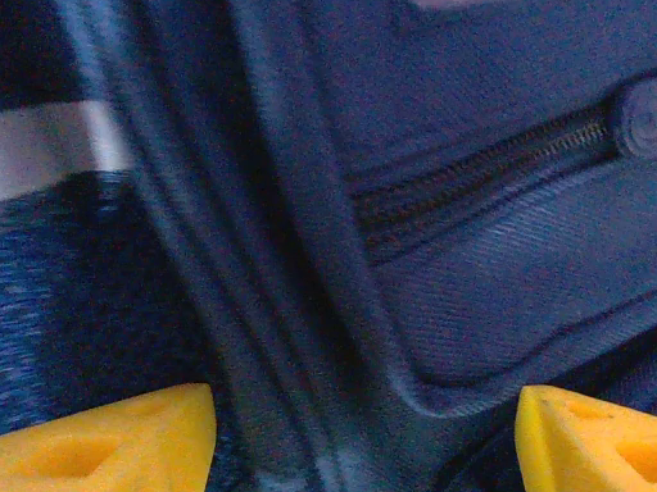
what's the real distance the spot at [592, 410] to the spot at [25, 491]
Report lengths in cm. Number only.
7.8
So how far away from us is the spot at [62, 488] in this picture, in cm? Number only.
6.3
If I drew a straight line from the spot at [558, 409] to the spot at [558, 434], how long would it be, in cm? Number only.
0.4
need distance the spot at [12, 458] to the spot at [141, 383]
Report lengths in cm. Number only.
2.7
Estimate how far from the lens the spot at [25, 491] is. Report lengths in cm. Number only.
6.2
what is distance of the spot at [558, 409] to the camera
Report lengths in cm. Number only.
7.7
Which sits further from the lens, the spot at [558, 434] or the spot at [141, 383]?
spot at [141, 383]
